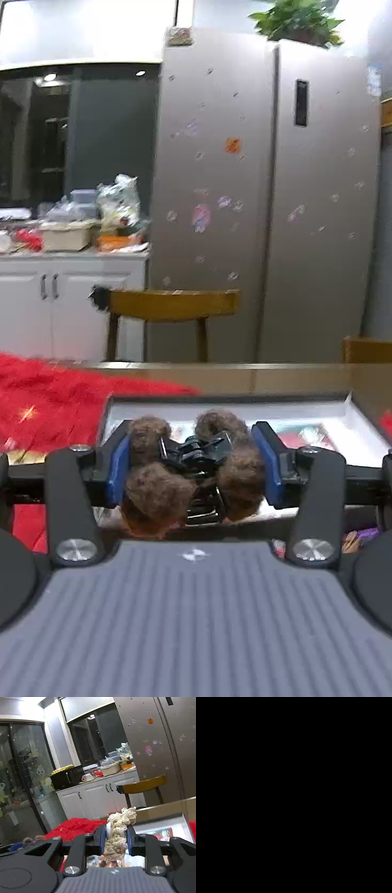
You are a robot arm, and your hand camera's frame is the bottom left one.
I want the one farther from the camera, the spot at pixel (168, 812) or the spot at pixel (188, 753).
the spot at pixel (188, 753)

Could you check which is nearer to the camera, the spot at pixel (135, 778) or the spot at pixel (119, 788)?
the spot at pixel (119, 788)

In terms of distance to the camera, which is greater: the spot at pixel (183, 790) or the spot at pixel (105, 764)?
the spot at pixel (105, 764)

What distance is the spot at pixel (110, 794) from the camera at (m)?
2.07 metres

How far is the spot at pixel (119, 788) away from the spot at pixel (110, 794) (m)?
0.75 metres

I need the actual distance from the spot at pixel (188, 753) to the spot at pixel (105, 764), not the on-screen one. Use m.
1.15 metres

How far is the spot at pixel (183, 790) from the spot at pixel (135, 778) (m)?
0.68 metres

